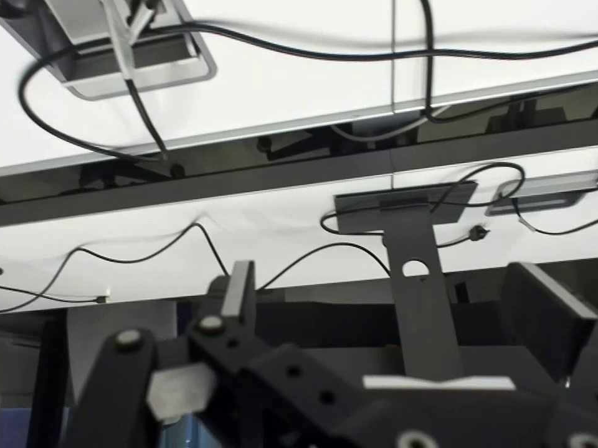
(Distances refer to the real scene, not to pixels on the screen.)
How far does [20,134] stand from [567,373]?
60.7 cm

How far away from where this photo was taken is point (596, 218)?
2.871 ft

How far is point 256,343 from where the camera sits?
4.24 inches

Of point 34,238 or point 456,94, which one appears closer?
point 456,94

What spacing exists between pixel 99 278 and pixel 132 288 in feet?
0.411

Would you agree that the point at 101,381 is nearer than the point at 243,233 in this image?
Yes

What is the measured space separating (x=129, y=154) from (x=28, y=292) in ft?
2.854

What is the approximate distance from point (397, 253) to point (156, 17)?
47.5 centimetres

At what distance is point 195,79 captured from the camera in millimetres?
470

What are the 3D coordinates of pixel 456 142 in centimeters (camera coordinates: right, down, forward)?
(22.8, -11.8, 66.4)

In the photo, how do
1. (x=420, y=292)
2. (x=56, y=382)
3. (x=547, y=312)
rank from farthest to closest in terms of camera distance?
(x=56, y=382)
(x=420, y=292)
(x=547, y=312)

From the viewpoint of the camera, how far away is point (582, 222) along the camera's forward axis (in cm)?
88.7

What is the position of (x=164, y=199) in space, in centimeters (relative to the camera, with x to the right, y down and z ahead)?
(-22.1, -4.0, 74.4)

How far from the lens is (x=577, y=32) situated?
43.0 centimetres

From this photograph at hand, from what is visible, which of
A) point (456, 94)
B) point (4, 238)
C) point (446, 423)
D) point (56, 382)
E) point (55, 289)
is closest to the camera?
point (446, 423)

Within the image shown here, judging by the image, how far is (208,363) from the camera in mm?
108

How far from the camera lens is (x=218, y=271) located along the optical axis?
44.49 inches

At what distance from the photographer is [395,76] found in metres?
0.477

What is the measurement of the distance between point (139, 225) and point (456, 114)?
0.563 m

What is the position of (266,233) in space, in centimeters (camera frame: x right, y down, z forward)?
(-6.5, 1.9, 89.7)

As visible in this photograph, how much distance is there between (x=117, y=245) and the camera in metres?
0.918

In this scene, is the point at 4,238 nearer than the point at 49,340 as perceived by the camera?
Yes

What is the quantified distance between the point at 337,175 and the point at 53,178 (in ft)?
1.462
